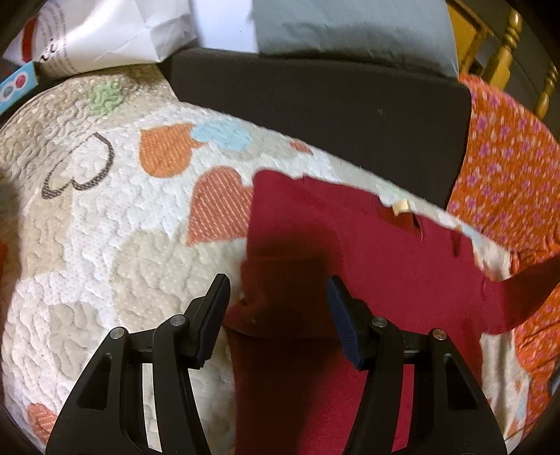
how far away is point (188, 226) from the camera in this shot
That's 18.8cm.

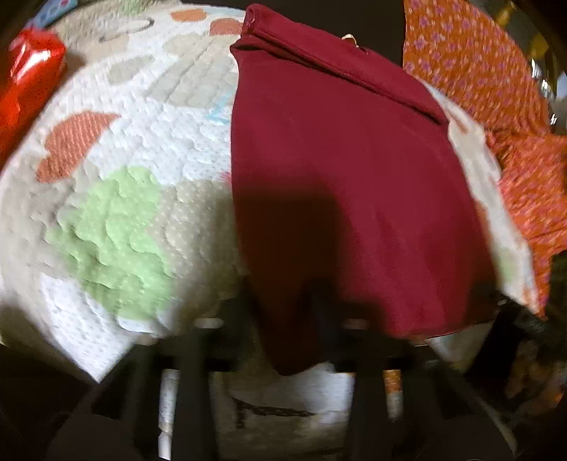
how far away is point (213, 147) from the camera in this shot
That's 15.2cm.

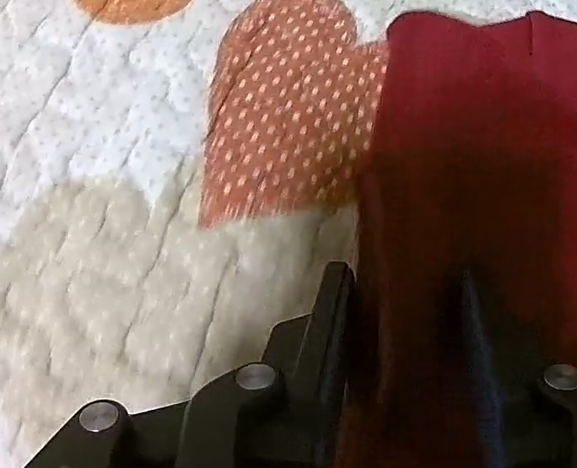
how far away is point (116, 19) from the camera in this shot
That's 18.2cm.

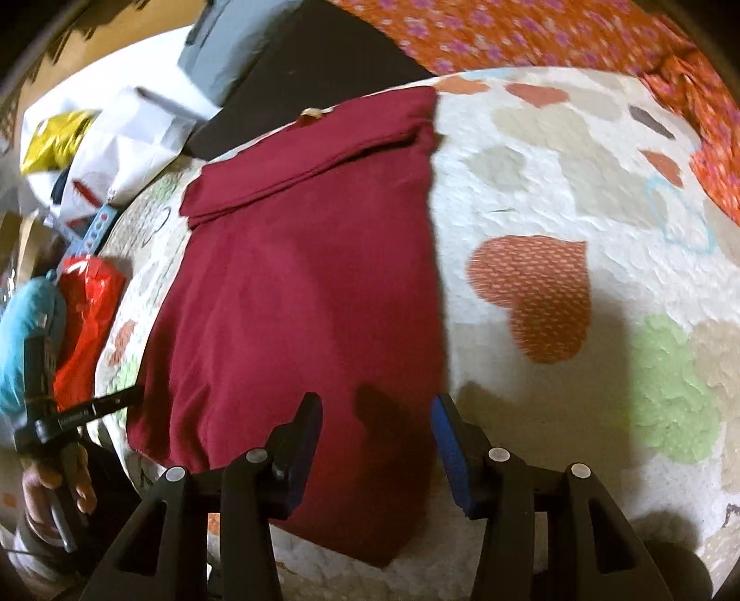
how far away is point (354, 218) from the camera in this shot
That's 21.0cm.

